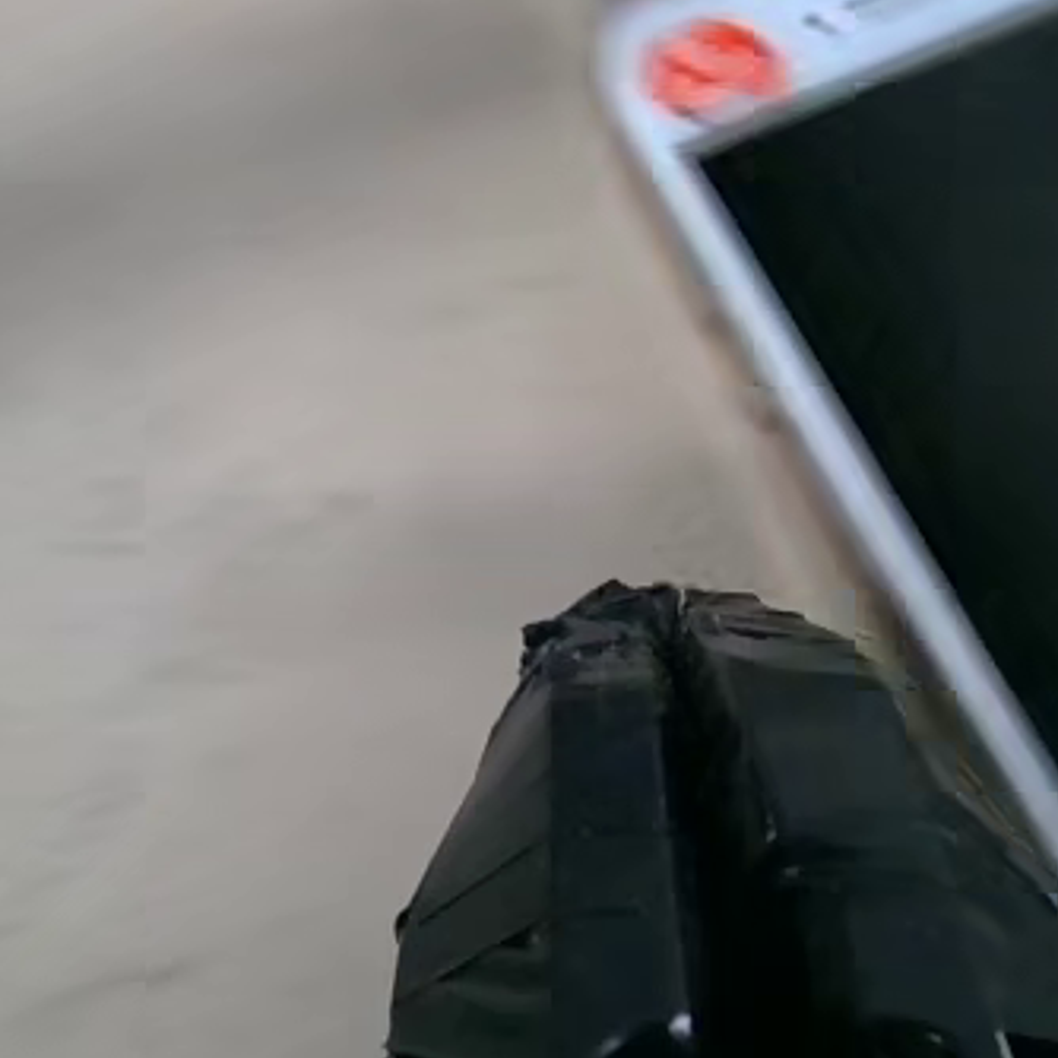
Hey, how wide's the red sticker?
0.5 inches.
